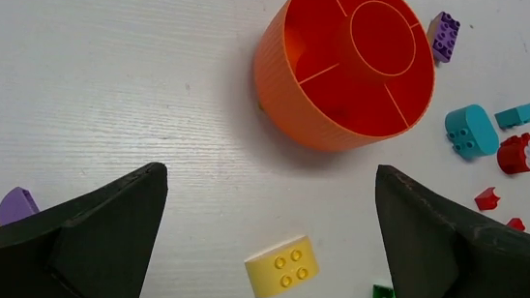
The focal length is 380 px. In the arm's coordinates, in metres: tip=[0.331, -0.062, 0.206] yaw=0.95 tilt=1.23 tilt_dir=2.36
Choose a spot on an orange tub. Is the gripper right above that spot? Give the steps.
Orange tub: at (344, 64)
Going straight down, the gripper lands at: (179, 212)
Offset right in the image ≈ 0.096 m
Offset up in the image ≈ 0.107 m
Image right, in the arm's axes = (cos(yaw), sin(yaw)) = (cos(0.95), sin(0.95)) = (0.582, 0.813)
Image up, in the arm's axes = (-sin(yaw), cos(yaw)) = (-0.813, 0.582)
Move = offset right × image right + offset up × image up = 0.096 × (0.582, 0.813) + 0.107 × (-0.813, 0.582) = (-0.031, 0.140) m
Goal = tip + move = (0.331, -0.062) + (-0.031, 0.140) = (0.300, 0.078) m
Length of the move = √((-0.031)² + 0.140²) = 0.143 m
Lined up (within 0.02 m)? 0.143 ≥ 0.02, so no
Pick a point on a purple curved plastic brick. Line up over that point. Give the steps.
Purple curved plastic brick: at (17, 206)
Going straight down, the gripper lands at: (179, 212)
Offset right in the image ≈ -0.112 m
Offset up in the image ≈ -0.003 m
Image right, in the arm's axes = (cos(yaw), sin(yaw)) = (cos(0.95), sin(0.95)) = (0.582, 0.813)
Image up, in the arm's axes = (-sin(yaw), cos(yaw)) = (-0.813, 0.582)
Move = offset right × image right + offset up × image up = -0.112 × (0.582, 0.813) + (-0.003) × (-0.813, 0.582) = (-0.063, -0.093) m
Goal = tip + move = (0.331, -0.062) + (-0.063, -0.093) = (0.268, -0.155) m
Length of the move = √((-0.063)² + (-0.093)²) = 0.112 m
Already lined up (within 0.02 m)? 0.112 ≥ 0.02, so no
